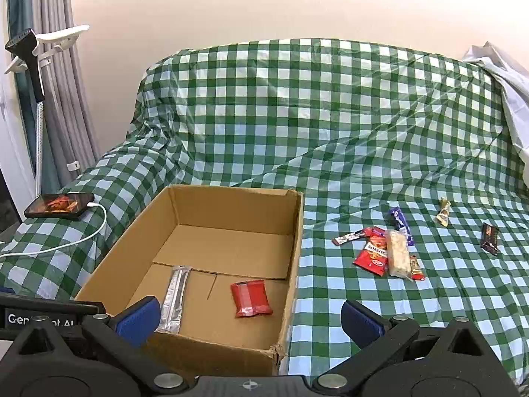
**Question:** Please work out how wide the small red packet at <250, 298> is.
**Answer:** That'd be about 5.2 cm.

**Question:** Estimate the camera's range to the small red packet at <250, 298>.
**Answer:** I'd say 43.6 cm.

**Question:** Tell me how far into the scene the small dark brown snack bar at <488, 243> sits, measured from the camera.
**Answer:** I'd estimate 50.8 cm.

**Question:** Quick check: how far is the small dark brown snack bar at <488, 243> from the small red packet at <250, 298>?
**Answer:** roughly 60.5 cm

